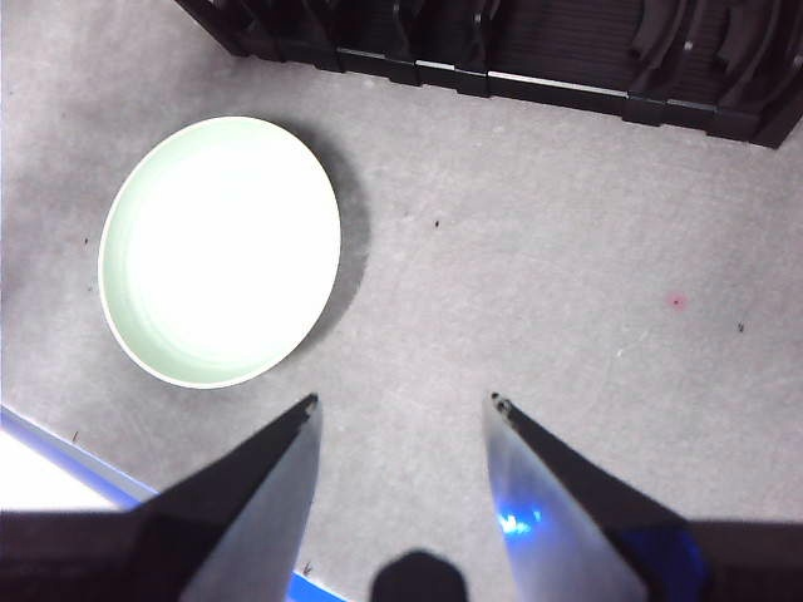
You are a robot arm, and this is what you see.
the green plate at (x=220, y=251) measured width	20.0cm
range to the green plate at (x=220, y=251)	43.9cm
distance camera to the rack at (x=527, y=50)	38.3cm
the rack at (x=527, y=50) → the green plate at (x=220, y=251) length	26.7cm
